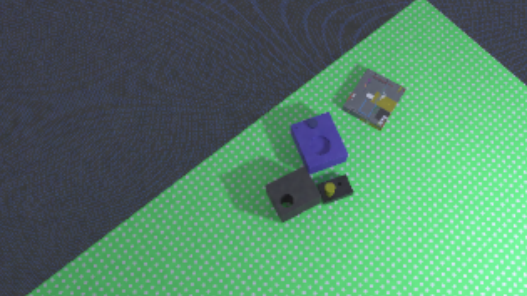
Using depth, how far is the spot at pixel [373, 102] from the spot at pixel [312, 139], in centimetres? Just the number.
18.0
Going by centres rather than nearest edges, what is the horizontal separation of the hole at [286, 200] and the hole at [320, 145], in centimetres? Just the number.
14.8
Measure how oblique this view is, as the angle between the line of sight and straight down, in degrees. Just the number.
22
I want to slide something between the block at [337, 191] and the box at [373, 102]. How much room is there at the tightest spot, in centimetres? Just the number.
14.0
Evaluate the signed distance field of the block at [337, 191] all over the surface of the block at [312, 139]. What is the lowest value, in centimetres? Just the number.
3.2
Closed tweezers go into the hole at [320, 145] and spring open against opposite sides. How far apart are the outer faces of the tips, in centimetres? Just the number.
4.6
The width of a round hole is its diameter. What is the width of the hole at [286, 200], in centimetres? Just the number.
2.9
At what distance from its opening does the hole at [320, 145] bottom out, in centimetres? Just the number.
1.1
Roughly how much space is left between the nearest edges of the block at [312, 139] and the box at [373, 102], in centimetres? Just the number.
4.4
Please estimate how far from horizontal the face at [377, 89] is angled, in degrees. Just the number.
0
